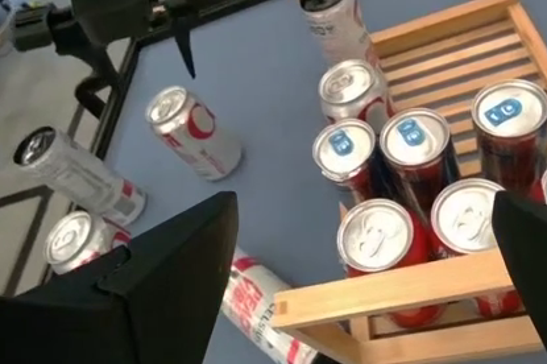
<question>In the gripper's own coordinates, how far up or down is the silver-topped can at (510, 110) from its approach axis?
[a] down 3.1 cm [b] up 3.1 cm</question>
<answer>a</answer>
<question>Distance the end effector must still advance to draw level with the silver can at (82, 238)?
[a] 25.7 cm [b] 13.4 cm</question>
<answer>a</answer>
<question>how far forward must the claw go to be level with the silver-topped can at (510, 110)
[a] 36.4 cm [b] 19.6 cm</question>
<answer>b</answer>
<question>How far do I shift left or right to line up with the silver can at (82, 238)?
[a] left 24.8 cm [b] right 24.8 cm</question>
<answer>a</answer>
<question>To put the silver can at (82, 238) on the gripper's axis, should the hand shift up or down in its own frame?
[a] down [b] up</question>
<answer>a</answer>
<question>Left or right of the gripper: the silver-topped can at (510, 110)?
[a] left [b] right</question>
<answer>b</answer>
